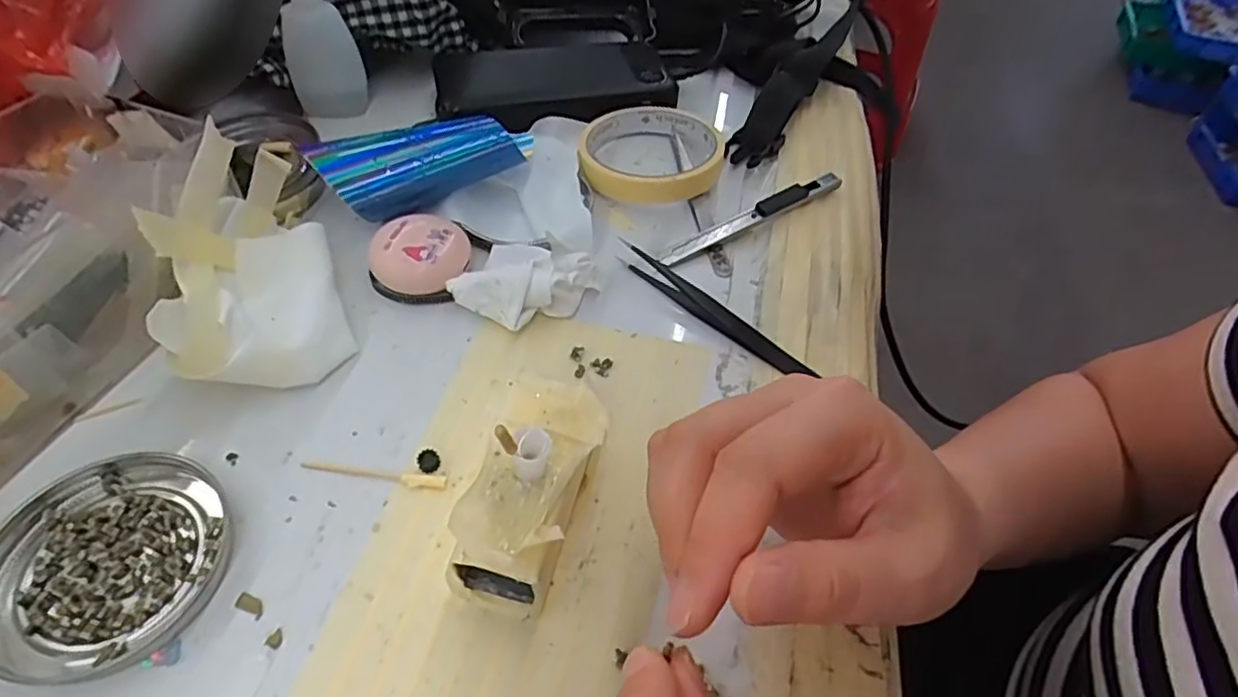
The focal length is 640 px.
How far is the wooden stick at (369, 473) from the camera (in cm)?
25.9
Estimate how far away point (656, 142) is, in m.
0.39
